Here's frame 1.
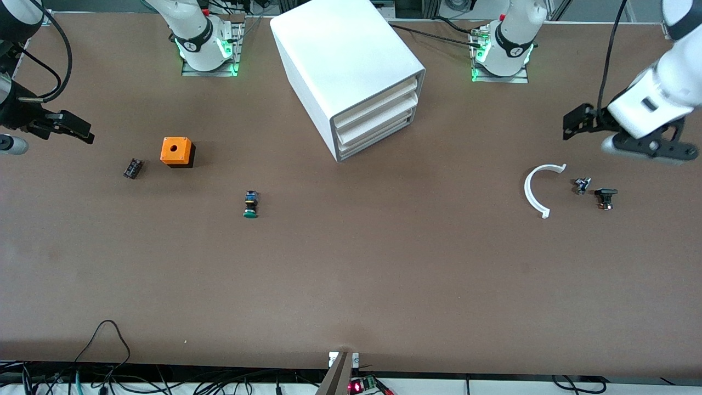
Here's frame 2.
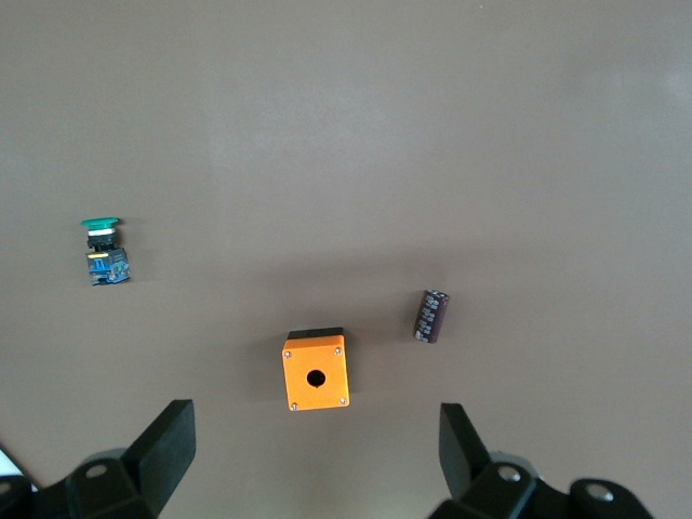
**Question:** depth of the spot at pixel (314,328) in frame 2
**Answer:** As far as I can tell, the spot at pixel (314,328) in frame 2 is 54.3 centimeters from the camera.

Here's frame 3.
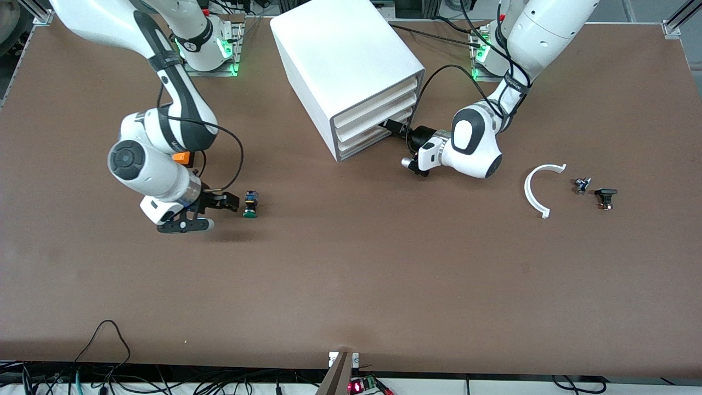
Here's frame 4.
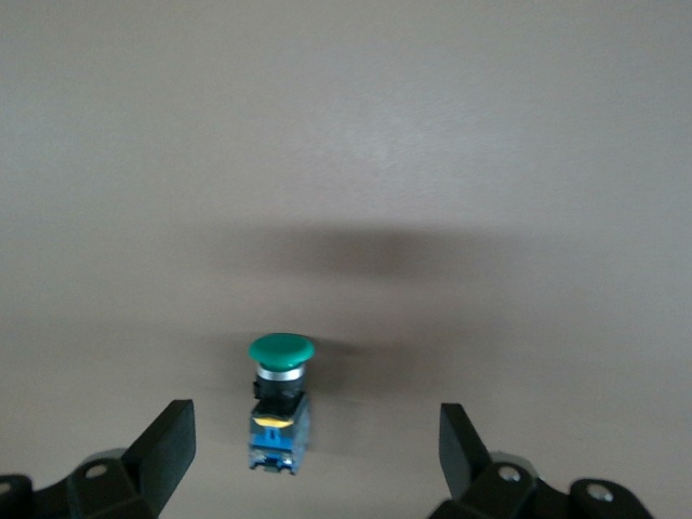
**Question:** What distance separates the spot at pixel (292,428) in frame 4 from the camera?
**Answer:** The distance from the camera to the spot at pixel (292,428) in frame 4 comes out to 24.2 centimeters.

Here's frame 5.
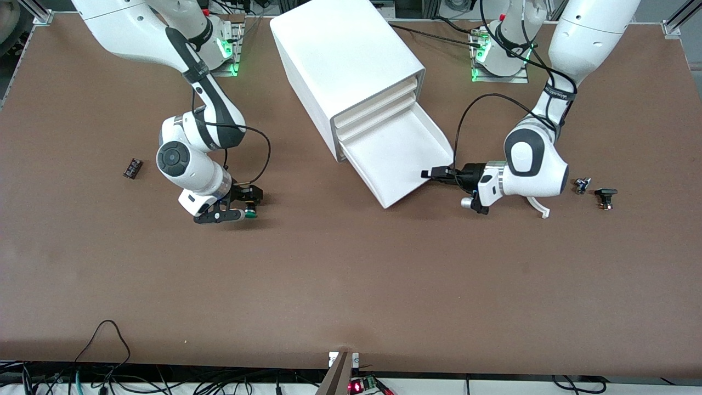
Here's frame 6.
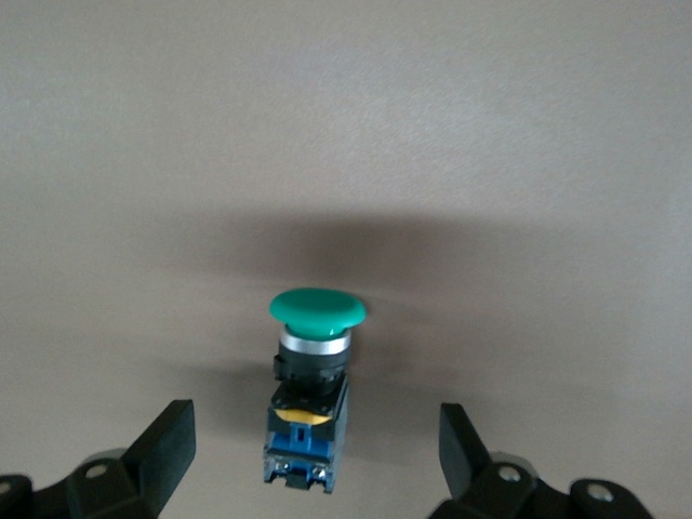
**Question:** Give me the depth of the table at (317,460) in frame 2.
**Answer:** Seen from the camera, the table at (317,460) in frame 2 lies at a depth of 57.9 centimeters.

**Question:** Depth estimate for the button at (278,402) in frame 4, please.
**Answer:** From where the picture was taken, the button at (278,402) in frame 4 is about 24.5 centimeters away.

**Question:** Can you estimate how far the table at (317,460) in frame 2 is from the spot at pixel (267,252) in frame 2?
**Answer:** The real-world distance between the spot at pixel (267,252) in frame 2 and the table at (317,460) in frame 2 is approximately 29.9 centimeters.

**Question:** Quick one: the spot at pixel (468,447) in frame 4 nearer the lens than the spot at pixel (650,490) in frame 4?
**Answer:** yes

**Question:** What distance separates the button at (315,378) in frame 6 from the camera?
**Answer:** The camera sees the button at (315,378) in frame 6 at a depth of 16.4 centimeters.

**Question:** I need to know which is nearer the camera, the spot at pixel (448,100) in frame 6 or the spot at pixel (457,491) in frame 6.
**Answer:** Weighing the spot at pixel (448,100) in frame 6 against the spot at pixel (457,491) in frame 6 for camera distance, the nearer is the spot at pixel (457,491) in frame 6.

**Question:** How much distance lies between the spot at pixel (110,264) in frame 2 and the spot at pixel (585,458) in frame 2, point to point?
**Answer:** The actual distance between the spot at pixel (110,264) in frame 2 and the spot at pixel (585,458) in frame 2 is close to 68.2 centimeters.

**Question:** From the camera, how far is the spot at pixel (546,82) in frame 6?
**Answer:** The z-distance from the camera to the spot at pixel (546,82) in frame 6 is 16.4 centimeters.

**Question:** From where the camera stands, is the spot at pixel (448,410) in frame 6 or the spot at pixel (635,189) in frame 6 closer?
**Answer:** Comparing the spot at pixel (448,410) in frame 6 and the spot at pixel (635,189) in frame 6, the smaller distance from the camera belongs to the spot at pixel (448,410) in frame 6.

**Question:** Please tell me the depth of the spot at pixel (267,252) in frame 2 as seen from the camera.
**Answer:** Seen from the camera, the spot at pixel (267,252) in frame 2 lies at a depth of 52.2 centimeters.

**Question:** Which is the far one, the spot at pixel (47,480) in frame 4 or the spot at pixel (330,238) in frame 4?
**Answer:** Between the spot at pixel (330,238) in frame 4 and the spot at pixel (47,480) in frame 4, the one that lies farther from the camera is the spot at pixel (47,480) in frame 4.

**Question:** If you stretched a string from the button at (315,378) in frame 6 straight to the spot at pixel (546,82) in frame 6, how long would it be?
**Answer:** A straight line from the button at (315,378) in frame 6 to the spot at pixel (546,82) in frame 6 would be 14.8 centimeters long.

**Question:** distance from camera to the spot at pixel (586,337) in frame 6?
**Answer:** The spot at pixel (586,337) in frame 6 lies at roughly 18.0 centimeters from the camera.

